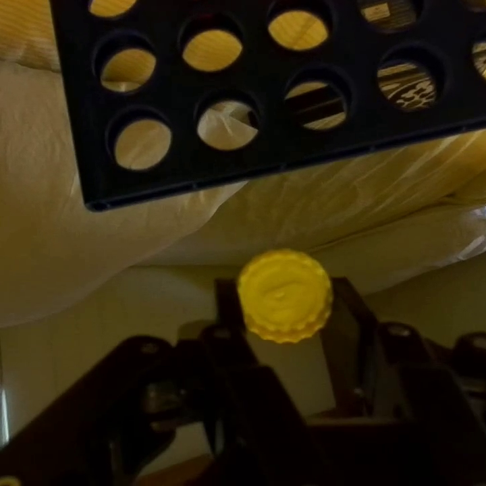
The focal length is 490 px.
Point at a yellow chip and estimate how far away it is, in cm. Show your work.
Pixel: (285, 293)
Opposite edges: (275, 250), (297, 342)
Size in pixels = √((297 - 275)² + (342 - 250)²) = 95 px
True size ≈ 3.0 cm
Depth = focal length × true size / size in pixels = 490 × 3.0 / 95 = 15.5 cm
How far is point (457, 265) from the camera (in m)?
1.538
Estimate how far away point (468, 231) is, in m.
1.221
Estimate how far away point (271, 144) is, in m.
0.185
